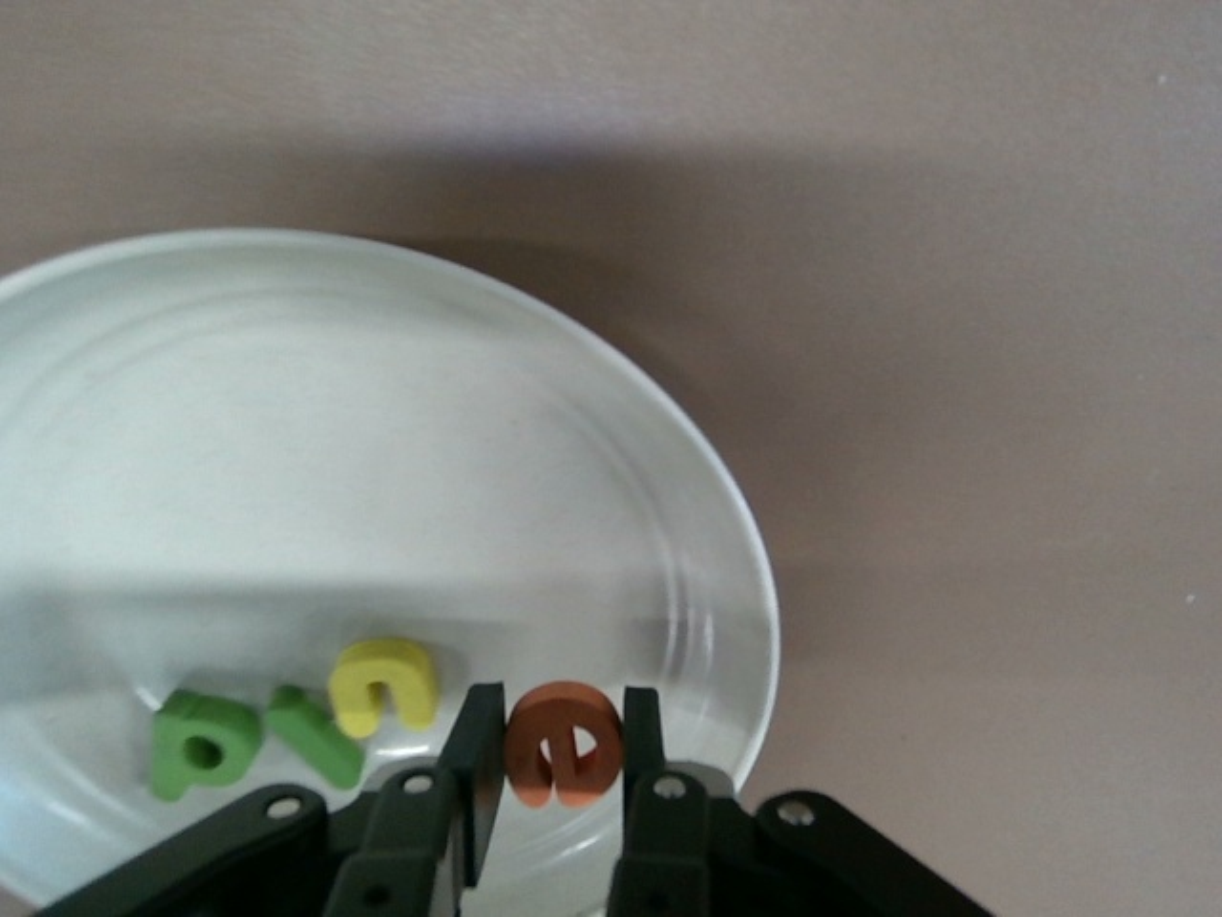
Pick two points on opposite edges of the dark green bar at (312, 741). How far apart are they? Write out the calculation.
Physical size ≈ 1.2 cm
Opposite edges: (298, 757), (332, 721)
Size in pixels = √((332 - 298)² + (757 - 721)²) = 50 px
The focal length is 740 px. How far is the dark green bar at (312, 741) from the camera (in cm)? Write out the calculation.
Depth = focal length · physical size / size in pixels = 740 · 1.2 / 50 = 17.8 cm
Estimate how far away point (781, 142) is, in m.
0.146
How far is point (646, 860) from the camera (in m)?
0.094
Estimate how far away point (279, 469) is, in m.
0.163
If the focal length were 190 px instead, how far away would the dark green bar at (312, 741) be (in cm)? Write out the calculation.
Depth = focal length · physical size / size in pixels = 190 · 1.2 / 50 = 4.6 cm
